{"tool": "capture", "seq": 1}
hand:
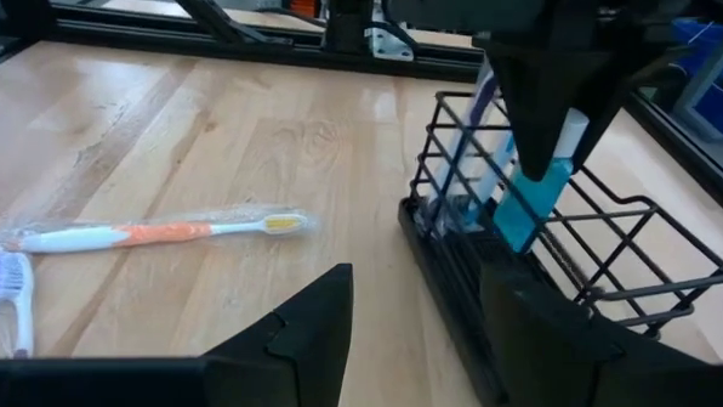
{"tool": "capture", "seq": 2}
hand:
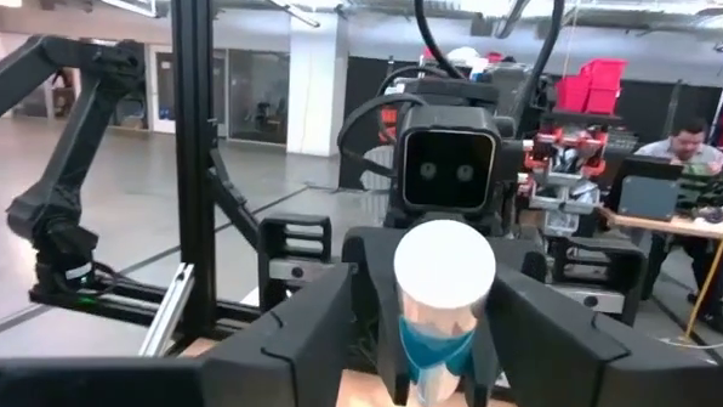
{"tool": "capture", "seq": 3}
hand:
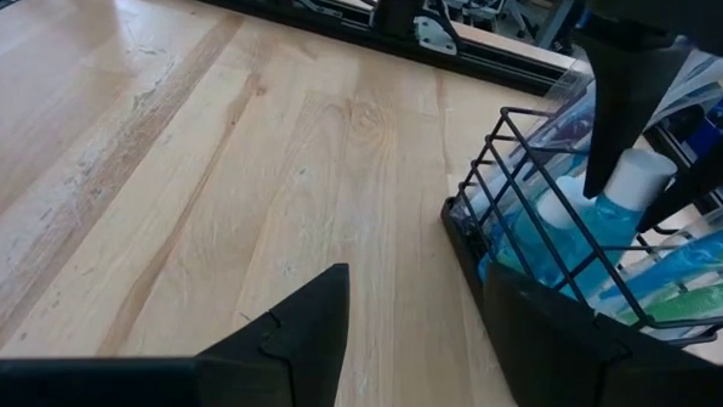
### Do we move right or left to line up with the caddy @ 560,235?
right

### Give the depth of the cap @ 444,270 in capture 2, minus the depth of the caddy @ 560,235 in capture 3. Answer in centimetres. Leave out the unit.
-12.0

